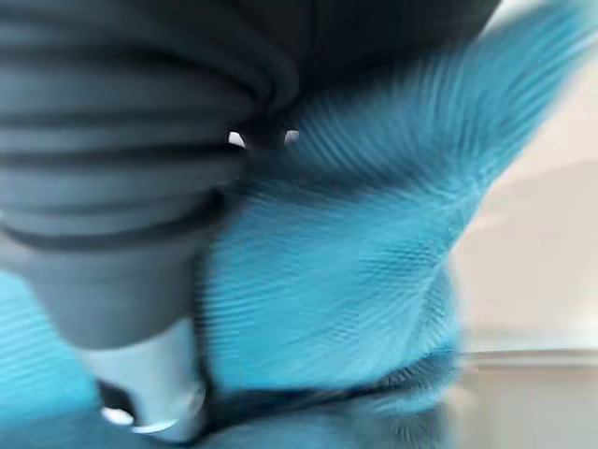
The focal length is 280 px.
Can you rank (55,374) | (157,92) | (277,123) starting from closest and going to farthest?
(157,92) < (277,123) < (55,374)

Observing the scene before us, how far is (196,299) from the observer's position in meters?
0.065

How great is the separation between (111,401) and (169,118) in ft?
0.208

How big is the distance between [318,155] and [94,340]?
58 mm

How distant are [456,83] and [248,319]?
6.8 centimetres

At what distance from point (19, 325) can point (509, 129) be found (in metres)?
0.146

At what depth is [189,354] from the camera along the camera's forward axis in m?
0.065

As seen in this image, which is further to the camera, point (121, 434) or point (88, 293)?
point (121, 434)

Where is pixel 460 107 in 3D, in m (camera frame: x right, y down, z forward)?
(0.034, -0.026, 0.056)

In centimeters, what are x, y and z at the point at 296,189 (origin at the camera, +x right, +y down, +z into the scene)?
(0.1, -1.1, 6.6)

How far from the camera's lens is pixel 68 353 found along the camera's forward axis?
0.068m

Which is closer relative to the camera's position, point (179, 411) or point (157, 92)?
point (157, 92)

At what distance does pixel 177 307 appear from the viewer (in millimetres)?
57

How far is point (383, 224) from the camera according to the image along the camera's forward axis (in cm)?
6.7

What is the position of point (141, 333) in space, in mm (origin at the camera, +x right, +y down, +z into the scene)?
(-29, 19, 55)

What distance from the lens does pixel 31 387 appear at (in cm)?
9.6

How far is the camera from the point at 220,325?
0.232ft

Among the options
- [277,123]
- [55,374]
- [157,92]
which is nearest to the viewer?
[157,92]

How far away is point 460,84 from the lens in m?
0.054

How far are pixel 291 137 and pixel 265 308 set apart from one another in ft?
0.136

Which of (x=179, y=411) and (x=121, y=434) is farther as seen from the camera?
(x=121, y=434)

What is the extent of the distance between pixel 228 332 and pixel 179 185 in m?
0.042

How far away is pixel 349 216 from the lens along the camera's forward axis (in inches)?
2.62
